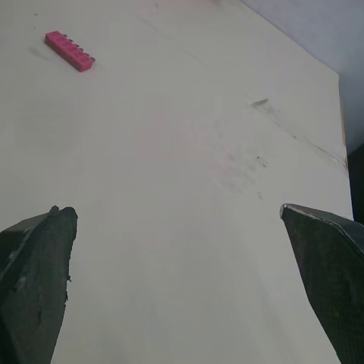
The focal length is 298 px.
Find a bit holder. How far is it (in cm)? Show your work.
Position in the image: (69, 50)
Opposite edges: (47, 33), (89, 68)
Size in pixels = √((89 - 47)² + (68 - 33)²) = 55 px
Real size ≈ 4.9 cm
Depth = focal length × real size / size in pixels = 298 × 4.9 / 55 = 26.5 cm
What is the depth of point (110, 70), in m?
0.279
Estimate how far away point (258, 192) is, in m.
0.265
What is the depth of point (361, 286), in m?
0.063
